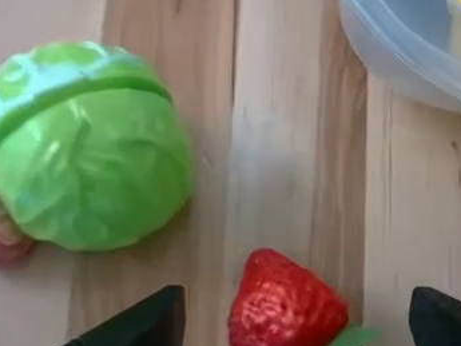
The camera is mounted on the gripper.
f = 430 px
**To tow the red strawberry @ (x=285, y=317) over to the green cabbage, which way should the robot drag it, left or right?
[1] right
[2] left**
2

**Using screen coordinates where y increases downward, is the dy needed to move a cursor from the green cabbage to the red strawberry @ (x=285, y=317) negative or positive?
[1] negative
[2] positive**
2

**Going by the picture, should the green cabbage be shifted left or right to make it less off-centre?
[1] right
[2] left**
1

